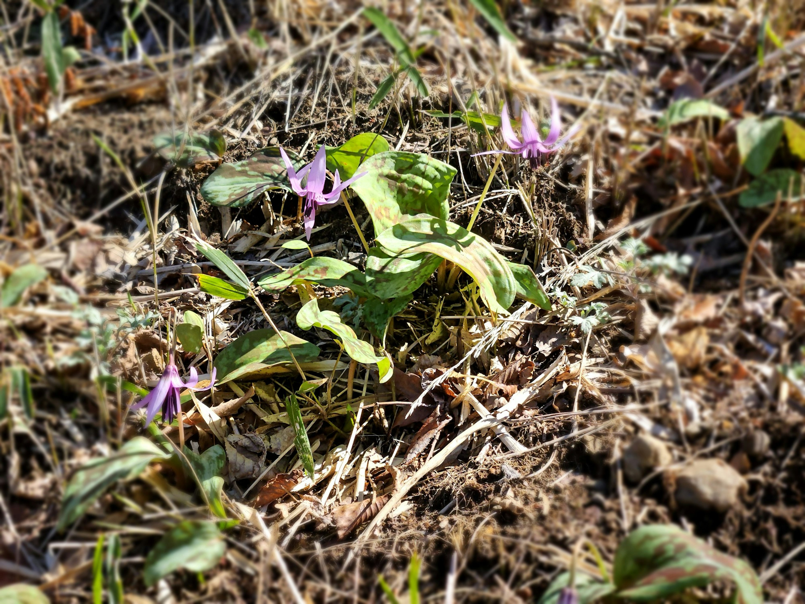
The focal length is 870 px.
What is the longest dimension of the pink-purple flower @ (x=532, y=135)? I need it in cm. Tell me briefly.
I'd put the pink-purple flower @ (x=532, y=135) at 6.4 centimeters.
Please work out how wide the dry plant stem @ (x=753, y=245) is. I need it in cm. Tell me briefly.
Looks like 0.3 centimeters.
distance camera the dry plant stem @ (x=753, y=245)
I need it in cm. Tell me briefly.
That's 41.1 centimeters.
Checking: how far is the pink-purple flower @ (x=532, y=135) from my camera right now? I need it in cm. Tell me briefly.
Estimated at 51.5 centimeters.
